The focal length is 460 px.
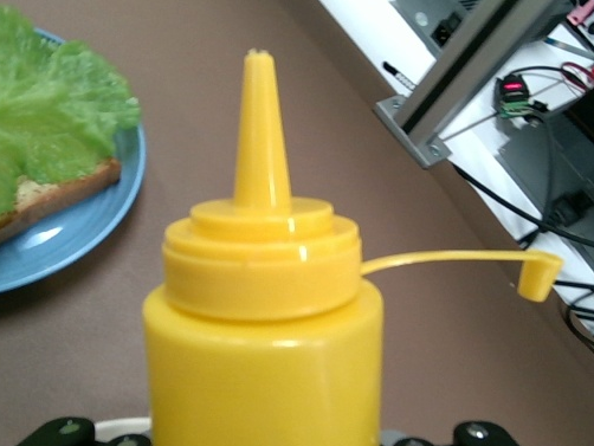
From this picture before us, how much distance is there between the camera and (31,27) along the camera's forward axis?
0.304 m

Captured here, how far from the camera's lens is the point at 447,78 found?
37.3 cm

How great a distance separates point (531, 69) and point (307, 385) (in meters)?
0.664

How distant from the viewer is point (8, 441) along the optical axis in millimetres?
223

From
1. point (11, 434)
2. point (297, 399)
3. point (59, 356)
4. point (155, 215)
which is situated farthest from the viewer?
point (155, 215)

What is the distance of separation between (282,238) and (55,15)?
376mm

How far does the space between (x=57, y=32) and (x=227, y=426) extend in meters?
0.374

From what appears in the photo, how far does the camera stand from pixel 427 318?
0.346 m

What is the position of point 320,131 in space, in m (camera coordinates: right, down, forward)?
(0.021, -0.080, 0.405)

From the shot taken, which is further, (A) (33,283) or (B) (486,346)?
(B) (486,346)

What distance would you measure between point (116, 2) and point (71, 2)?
0.035 meters

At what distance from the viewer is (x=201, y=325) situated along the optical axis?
82 millimetres

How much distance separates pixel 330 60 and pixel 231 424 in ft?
1.412

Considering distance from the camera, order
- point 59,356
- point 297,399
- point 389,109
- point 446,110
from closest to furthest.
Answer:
point 297,399 → point 59,356 → point 446,110 → point 389,109

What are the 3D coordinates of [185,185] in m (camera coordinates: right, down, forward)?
(-0.080, -0.027, 0.332)

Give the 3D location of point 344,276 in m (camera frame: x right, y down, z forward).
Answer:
(0.009, 0.010, 0.087)

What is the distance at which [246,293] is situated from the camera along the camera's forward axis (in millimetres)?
80

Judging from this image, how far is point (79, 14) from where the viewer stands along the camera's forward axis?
376mm

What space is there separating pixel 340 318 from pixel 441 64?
0.339m

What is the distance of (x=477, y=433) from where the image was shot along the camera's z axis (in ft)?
0.334

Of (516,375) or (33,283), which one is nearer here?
(33,283)

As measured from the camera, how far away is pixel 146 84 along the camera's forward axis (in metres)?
0.364
